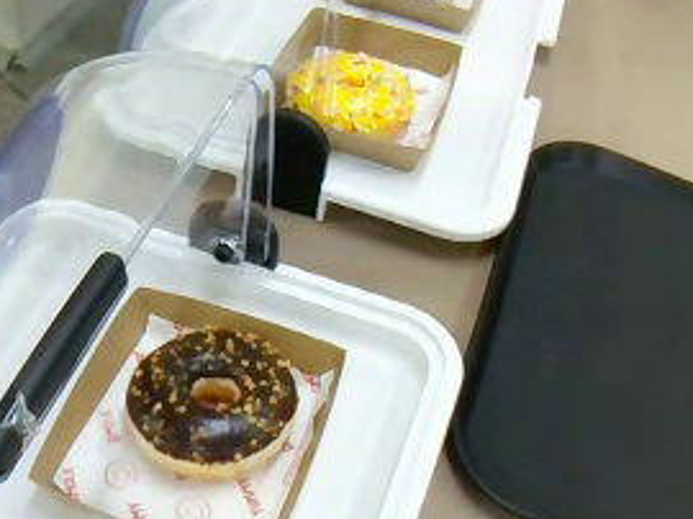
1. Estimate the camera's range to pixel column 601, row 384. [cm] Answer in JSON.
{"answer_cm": 58.0}
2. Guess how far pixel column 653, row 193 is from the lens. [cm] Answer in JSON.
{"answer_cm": 72.1}
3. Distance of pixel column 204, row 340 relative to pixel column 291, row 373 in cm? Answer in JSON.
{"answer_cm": 5.3}
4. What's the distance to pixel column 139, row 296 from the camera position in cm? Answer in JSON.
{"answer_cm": 53.5}
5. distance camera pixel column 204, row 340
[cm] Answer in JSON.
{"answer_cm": 51.9}
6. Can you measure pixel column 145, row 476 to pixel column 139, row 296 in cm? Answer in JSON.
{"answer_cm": 11.1}
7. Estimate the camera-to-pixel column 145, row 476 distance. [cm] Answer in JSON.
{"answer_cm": 47.9}
